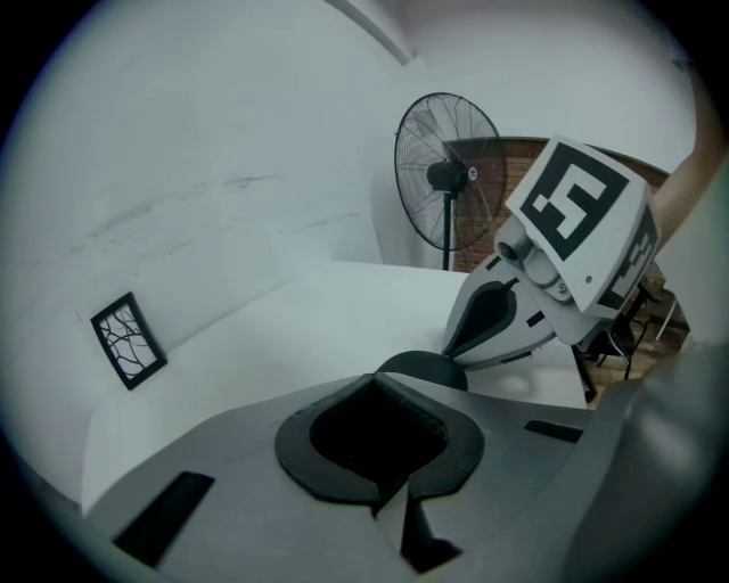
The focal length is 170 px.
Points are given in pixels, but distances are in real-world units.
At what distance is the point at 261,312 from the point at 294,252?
0.680ft

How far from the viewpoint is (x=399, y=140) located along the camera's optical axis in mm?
499

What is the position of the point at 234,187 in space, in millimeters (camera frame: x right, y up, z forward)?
(-306, 233, 305)

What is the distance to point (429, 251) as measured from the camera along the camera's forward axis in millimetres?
1404

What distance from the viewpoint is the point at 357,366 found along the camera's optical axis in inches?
7.95

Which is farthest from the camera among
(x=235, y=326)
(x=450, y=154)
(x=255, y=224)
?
(x=450, y=154)

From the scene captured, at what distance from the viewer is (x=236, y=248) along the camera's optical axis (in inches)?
13.38

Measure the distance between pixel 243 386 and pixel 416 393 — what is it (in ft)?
0.738

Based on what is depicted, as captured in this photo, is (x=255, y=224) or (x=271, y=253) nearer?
(x=255, y=224)

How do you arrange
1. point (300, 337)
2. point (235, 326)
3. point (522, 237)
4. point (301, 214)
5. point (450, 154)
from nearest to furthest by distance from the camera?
point (522, 237), point (300, 337), point (235, 326), point (301, 214), point (450, 154)

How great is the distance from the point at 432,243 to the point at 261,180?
2.478ft

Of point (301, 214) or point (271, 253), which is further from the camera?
point (301, 214)

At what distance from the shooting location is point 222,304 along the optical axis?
12.93 inches

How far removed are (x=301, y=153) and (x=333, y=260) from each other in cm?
36.1

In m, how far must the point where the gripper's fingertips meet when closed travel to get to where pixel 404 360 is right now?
0.037

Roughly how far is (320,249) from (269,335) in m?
0.348

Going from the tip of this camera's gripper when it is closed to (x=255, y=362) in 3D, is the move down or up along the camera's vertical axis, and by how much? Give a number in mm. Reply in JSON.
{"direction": "down", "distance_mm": 55}

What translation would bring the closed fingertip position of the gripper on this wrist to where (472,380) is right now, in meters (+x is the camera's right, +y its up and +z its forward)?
(0.105, -0.047, 0.048)

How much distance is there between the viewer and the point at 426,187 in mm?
782

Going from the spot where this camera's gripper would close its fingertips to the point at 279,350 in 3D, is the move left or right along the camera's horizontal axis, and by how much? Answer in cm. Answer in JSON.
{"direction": "left", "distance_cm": 14.1}

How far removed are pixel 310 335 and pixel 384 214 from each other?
0.732 meters

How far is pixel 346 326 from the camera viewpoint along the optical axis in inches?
10.73

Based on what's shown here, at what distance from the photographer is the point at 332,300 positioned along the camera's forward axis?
35.3 centimetres

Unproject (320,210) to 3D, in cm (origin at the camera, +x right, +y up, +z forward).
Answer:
(-15.2, 25.4, 52.1)

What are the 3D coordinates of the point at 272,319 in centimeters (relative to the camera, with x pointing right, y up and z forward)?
(-18.5, -6.1, 31.1)

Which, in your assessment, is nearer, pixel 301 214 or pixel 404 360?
pixel 404 360

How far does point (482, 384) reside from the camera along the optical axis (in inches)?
5.94
